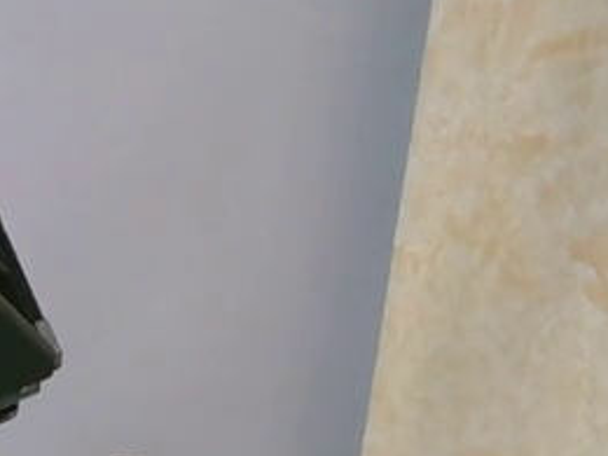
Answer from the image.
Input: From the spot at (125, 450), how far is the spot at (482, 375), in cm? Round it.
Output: About 26 cm.
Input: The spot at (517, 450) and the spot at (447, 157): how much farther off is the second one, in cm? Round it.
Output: 12 cm.
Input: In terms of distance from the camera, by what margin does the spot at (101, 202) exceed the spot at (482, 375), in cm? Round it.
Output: That's about 11 cm.
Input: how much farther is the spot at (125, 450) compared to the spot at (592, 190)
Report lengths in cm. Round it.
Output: That's about 17 cm.
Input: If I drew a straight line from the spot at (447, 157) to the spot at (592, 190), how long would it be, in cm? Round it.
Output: My estimate is 14 cm.
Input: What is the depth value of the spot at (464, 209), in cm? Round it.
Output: Close to 65 cm.
